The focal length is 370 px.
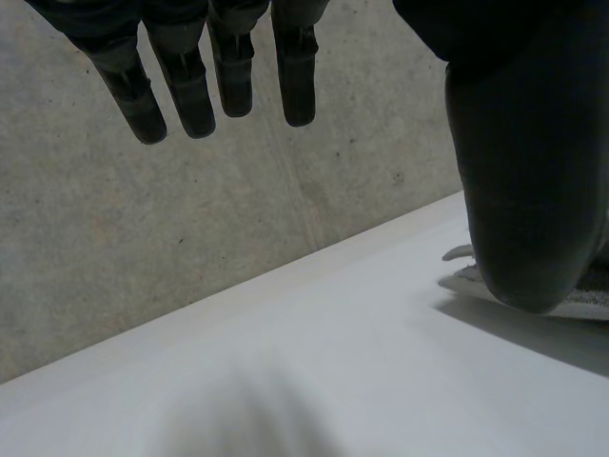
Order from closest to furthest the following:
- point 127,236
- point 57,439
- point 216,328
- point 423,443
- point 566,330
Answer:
point 423,443, point 566,330, point 57,439, point 216,328, point 127,236

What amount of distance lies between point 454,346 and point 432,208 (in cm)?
46.6

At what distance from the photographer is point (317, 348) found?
1.153ft

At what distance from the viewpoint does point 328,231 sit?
2.230ft

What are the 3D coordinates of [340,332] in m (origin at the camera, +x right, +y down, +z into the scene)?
(0.034, 0.099, 0.366)

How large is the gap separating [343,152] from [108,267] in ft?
1.427

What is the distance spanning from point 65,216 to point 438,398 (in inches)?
20.85

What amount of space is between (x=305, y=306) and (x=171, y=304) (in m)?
0.248

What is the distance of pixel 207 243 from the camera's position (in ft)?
1.973

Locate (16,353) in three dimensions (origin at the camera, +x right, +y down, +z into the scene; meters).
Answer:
(-0.399, 0.169, 0.511)

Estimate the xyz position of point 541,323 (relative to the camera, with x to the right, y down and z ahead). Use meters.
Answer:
(0.186, 0.072, 0.291)

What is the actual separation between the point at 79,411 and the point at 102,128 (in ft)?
1.240

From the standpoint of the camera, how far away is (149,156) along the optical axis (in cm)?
56.5

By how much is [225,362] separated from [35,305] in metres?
0.329

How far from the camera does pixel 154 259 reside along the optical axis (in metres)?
0.572

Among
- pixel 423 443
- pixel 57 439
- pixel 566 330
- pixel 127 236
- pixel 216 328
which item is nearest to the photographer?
pixel 423 443

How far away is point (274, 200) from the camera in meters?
0.640

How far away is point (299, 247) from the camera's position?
65.9 centimetres

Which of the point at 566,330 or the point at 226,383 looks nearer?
the point at 566,330

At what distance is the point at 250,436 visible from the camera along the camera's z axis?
0.870 ft

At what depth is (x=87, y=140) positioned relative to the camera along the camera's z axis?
1.749ft

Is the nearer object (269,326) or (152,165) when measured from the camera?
(269,326)

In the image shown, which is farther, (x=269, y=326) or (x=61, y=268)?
(x=61, y=268)
